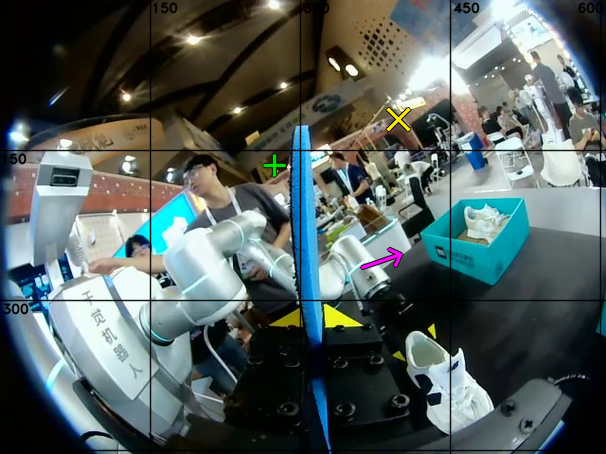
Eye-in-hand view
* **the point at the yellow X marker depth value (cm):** 537
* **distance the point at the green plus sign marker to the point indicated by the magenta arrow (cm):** 624
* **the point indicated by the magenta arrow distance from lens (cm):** 147
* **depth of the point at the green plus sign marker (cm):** 673
